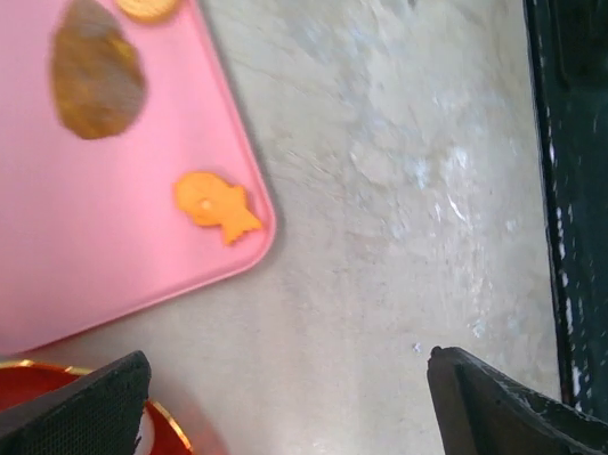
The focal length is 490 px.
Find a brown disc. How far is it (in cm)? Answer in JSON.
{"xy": [97, 74], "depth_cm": 32.4}
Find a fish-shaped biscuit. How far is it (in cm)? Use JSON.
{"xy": [219, 206], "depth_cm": 33.0}
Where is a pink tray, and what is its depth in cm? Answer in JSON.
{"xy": [39, 262], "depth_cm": 33.6}
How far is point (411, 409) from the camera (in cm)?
33.3
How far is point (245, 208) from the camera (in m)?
0.33
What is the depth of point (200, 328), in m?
0.34
